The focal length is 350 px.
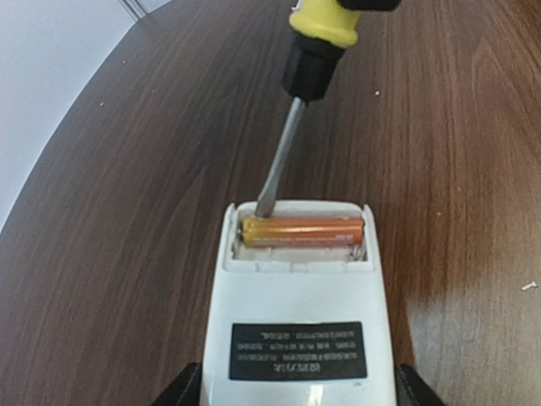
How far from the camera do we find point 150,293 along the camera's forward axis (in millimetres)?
195

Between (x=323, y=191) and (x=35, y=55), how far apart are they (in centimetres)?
62.6

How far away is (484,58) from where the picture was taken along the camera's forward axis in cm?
16.5

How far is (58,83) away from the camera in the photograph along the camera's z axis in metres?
0.55

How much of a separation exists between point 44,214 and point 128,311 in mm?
242

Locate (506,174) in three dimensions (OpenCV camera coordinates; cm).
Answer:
(10.3, -1.3, 12.7)

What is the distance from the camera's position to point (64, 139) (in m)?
0.46

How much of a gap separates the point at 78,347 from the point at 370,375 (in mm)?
211

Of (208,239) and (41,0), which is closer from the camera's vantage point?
(208,239)

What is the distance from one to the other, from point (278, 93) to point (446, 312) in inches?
7.14

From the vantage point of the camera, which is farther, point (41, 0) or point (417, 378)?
point (41, 0)

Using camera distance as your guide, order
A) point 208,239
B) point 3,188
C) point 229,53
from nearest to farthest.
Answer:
point 208,239
point 229,53
point 3,188

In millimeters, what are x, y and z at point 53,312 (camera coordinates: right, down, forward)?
(-183, 91, 243)

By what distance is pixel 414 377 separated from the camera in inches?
3.08

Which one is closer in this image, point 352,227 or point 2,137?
point 352,227

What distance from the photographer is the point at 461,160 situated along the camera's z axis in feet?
0.47

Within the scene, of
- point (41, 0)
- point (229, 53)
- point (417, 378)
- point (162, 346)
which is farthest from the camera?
point (41, 0)

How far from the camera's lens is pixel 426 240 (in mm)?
133

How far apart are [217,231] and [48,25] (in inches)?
24.77

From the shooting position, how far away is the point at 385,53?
0.680ft

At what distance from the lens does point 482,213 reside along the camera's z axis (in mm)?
125

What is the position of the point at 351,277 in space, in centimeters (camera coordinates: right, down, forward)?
(2.4, 2.3, 10.1)

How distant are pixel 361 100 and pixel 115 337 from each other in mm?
208
